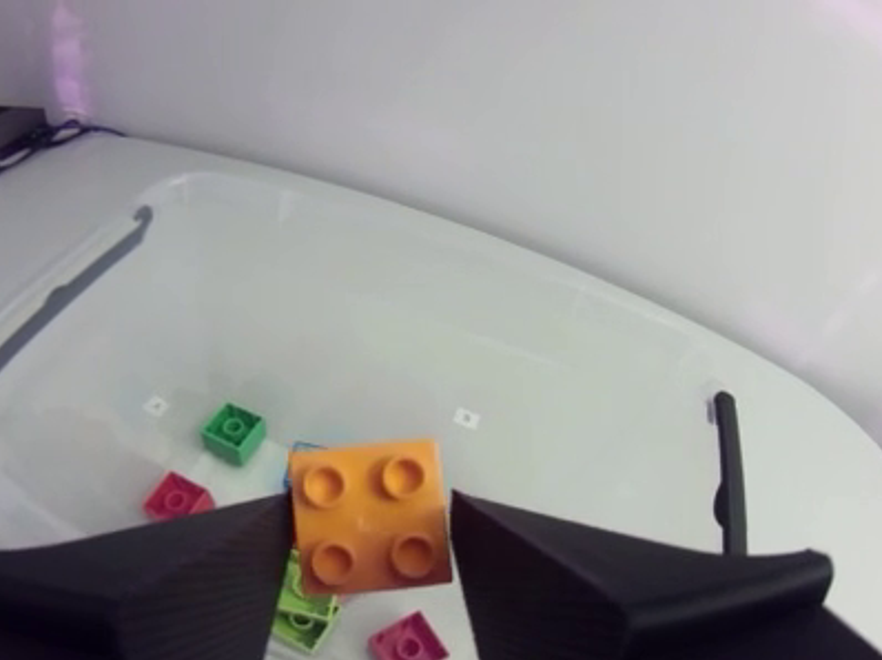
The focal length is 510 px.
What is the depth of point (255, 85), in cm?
56.2
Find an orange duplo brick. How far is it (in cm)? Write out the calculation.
Location: (371, 514)
Edges: (363, 443), (377, 591)
Size in the image = √((377 - 363)² + (591 - 443)²) = 149 px
Physical size ≈ 3.8 cm
Depth = focal length × physical size / size in the image = 510 × 3.8 / 149 = 13.0 cm
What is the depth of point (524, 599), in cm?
7.9
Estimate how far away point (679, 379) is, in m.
0.192
